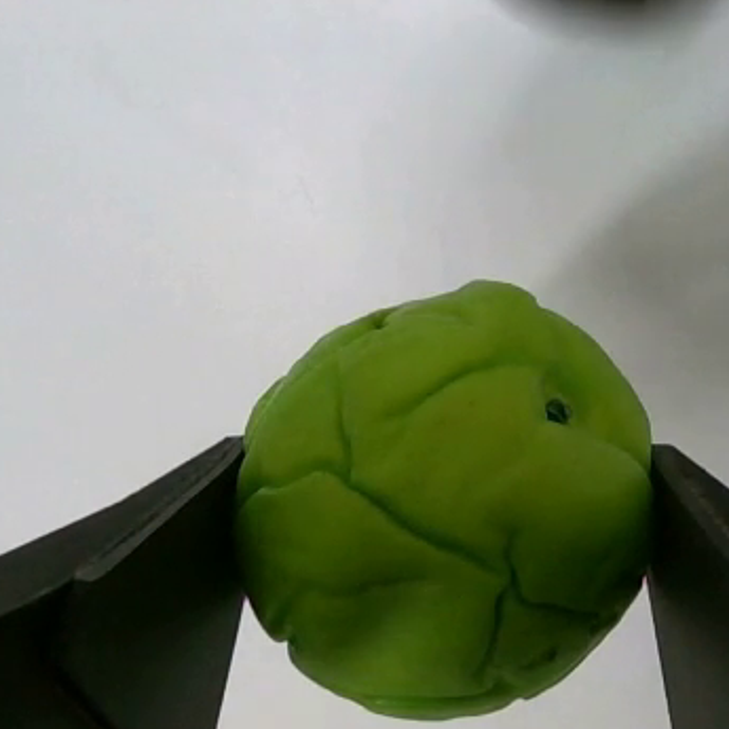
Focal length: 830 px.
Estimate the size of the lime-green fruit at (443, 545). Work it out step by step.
Physical size ≈ 6.2 cm
Edge pixels: (443, 296), (443, 717)
Size in pixels = 717 - 296 = 421 px
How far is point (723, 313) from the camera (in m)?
0.249
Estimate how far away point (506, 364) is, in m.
0.120
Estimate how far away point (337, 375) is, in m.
0.120
